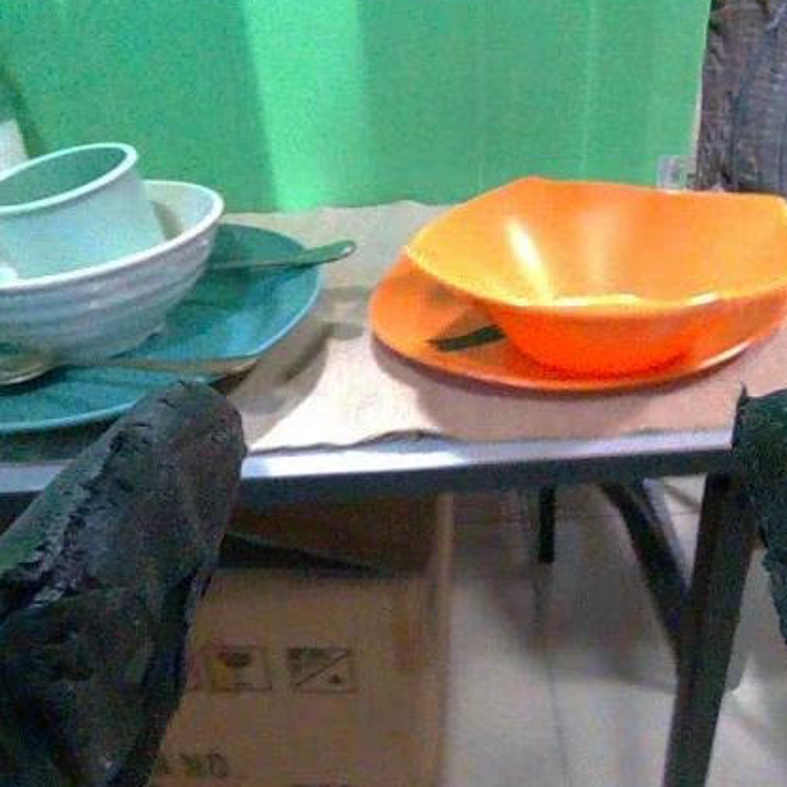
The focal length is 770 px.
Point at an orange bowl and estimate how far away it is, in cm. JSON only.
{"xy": [608, 280], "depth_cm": 42.4}
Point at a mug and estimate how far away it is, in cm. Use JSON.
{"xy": [70, 210], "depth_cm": 35.7}
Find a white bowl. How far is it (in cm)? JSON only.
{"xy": [95, 310], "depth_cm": 35.5}
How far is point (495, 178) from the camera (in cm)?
59.5
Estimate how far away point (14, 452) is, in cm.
34.1
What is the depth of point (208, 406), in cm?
9.8
